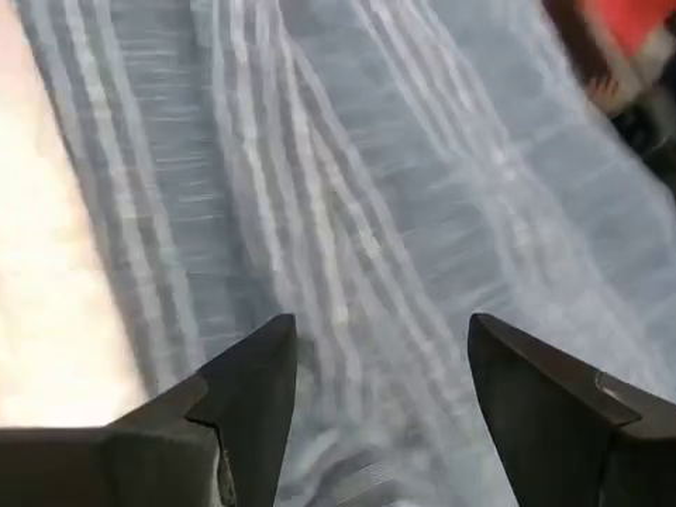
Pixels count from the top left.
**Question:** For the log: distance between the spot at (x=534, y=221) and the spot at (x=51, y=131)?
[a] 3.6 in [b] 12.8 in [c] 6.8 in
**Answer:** b

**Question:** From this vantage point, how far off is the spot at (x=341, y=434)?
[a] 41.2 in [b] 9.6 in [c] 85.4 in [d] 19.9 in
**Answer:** b

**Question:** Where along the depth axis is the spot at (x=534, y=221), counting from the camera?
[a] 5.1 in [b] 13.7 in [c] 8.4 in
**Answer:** b

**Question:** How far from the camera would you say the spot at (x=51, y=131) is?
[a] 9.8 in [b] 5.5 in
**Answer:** a

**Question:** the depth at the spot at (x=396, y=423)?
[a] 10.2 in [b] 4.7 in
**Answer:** a

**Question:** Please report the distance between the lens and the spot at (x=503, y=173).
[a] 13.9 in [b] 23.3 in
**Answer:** a

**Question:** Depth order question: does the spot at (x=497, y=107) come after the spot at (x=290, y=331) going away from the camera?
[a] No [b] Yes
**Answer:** b

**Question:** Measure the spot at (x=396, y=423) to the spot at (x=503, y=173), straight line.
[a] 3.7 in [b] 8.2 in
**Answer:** b

